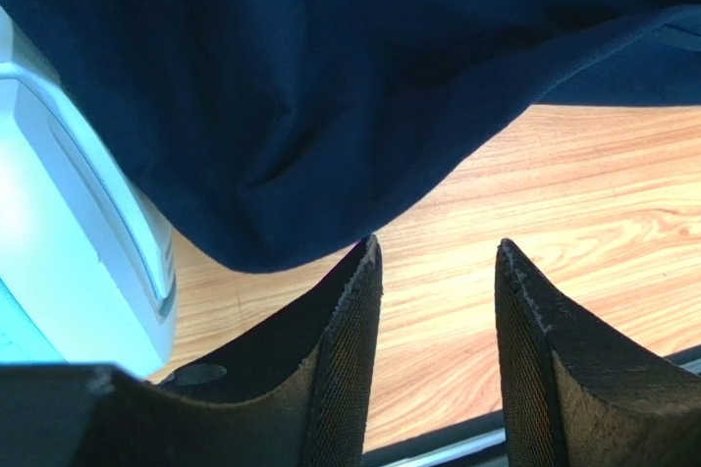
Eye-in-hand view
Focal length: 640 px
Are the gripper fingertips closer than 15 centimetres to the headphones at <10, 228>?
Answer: Yes
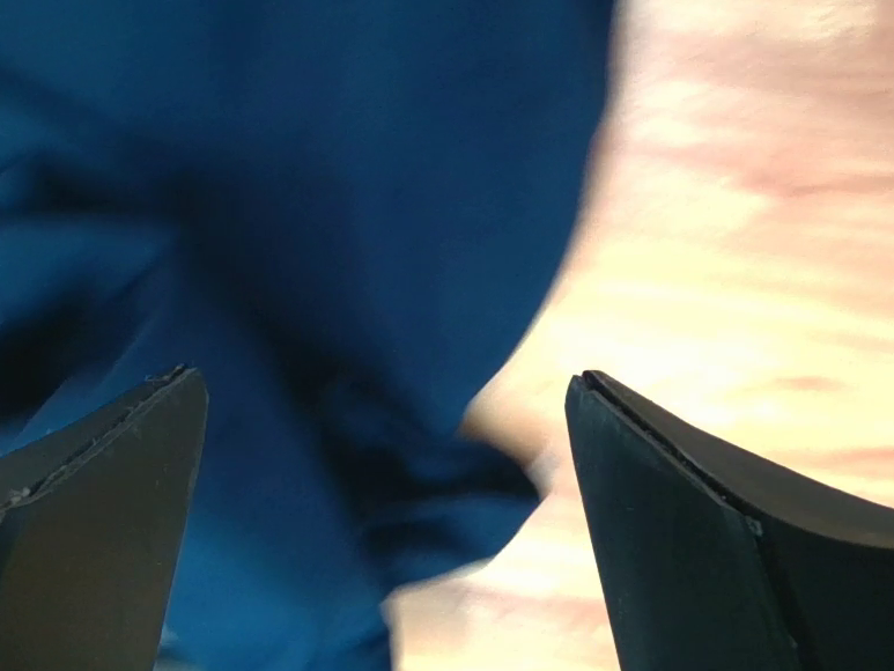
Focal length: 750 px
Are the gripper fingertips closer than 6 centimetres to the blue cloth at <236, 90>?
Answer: No
